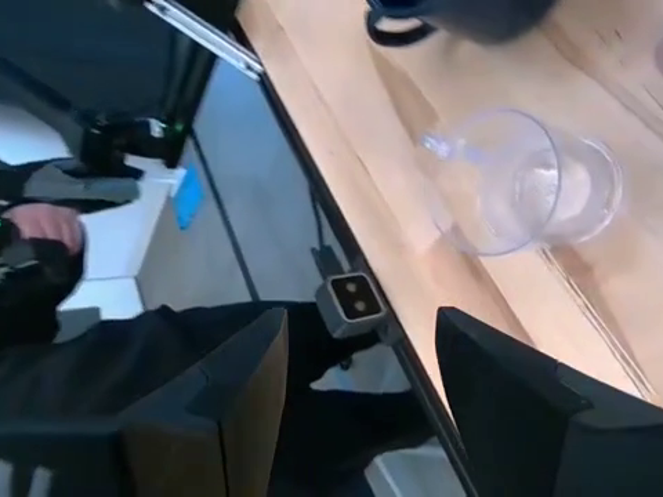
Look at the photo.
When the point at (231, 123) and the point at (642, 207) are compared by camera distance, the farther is the point at (231, 123).
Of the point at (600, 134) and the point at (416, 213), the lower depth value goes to the point at (600, 134).
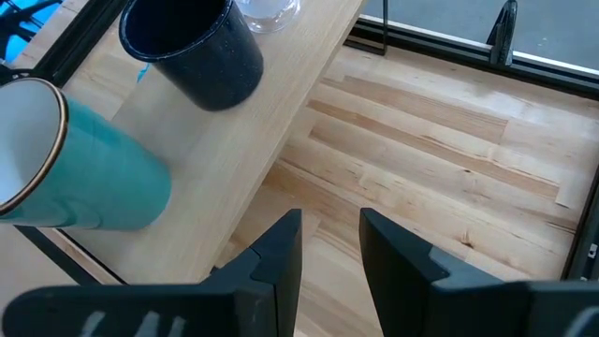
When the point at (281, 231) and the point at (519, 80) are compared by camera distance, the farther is the point at (519, 80).
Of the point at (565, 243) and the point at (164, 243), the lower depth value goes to the point at (164, 243).
